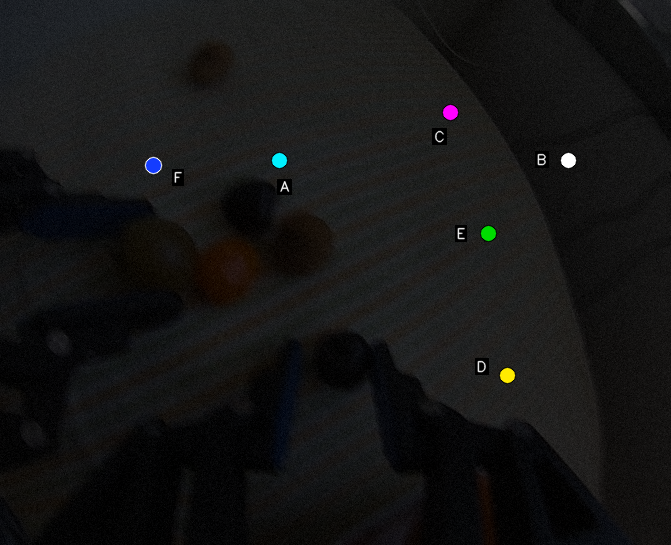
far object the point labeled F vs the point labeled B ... the point labeled B
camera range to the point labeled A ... 14 centimetres
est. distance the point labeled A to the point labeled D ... 18 centimetres
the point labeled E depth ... 17 centimetres
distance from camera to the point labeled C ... 19 centimetres
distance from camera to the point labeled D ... 16 centimetres
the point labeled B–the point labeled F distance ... 39 centimetres
